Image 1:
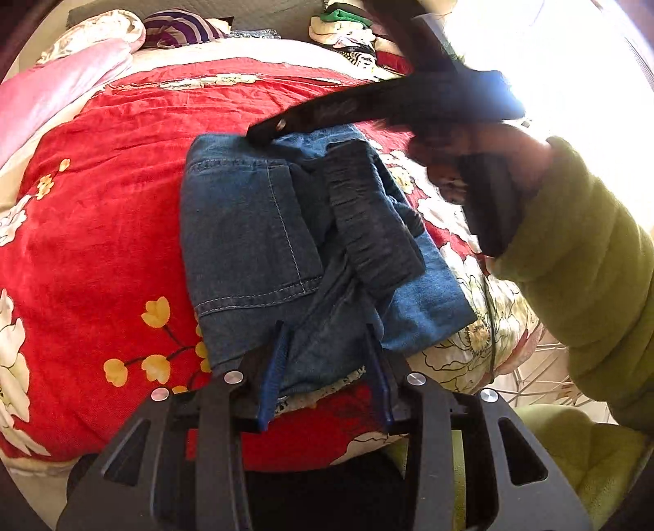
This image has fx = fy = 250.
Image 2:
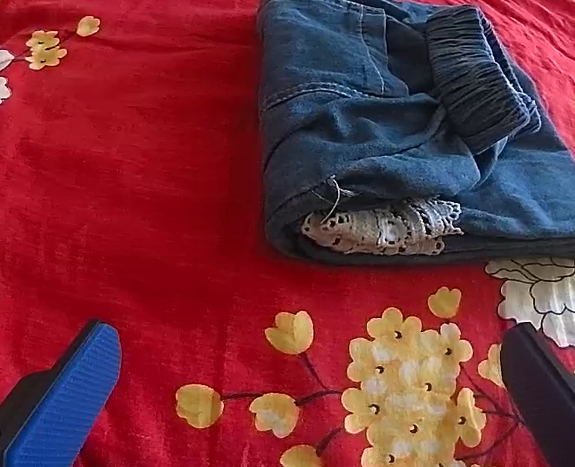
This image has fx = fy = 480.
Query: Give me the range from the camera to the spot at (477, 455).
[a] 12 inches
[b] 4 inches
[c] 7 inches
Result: [c]
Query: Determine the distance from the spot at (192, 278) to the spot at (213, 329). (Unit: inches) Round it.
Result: 1 inch
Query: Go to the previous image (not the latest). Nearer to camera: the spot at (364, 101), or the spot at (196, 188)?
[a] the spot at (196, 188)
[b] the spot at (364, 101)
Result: [b]
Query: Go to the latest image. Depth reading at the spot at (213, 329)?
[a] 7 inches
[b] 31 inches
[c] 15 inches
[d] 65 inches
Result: [a]
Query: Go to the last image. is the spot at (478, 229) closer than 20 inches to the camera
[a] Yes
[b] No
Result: [a]
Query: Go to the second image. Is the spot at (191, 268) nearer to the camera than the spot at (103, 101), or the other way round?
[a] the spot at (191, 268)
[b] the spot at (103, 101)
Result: [a]
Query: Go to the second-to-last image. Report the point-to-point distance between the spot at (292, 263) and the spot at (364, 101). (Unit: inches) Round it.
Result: 3 inches
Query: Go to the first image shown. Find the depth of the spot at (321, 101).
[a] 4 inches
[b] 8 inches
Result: [a]
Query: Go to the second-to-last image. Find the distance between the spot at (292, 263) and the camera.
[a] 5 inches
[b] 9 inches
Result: [a]
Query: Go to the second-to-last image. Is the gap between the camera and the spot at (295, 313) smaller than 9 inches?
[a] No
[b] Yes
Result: [b]
